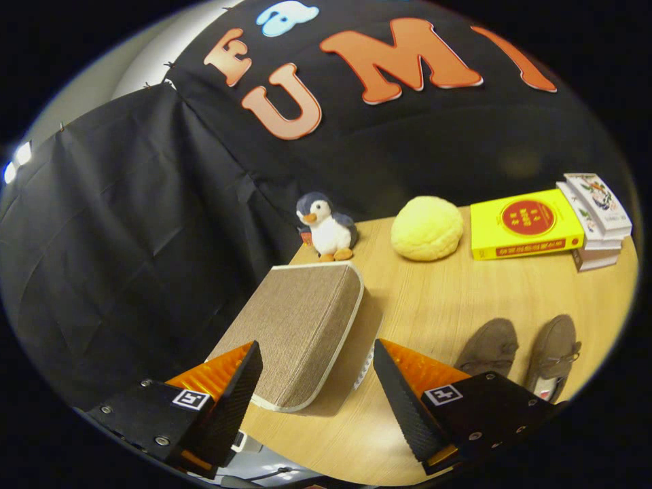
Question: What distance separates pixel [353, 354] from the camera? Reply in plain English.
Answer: 320 mm.

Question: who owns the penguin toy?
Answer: can't tell from the photo

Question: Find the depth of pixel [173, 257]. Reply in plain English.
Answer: That's 757 mm.

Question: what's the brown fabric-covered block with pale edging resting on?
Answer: the wooden table

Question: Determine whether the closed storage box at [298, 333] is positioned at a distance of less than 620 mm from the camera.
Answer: yes

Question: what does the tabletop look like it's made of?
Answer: light wood or wood laminate

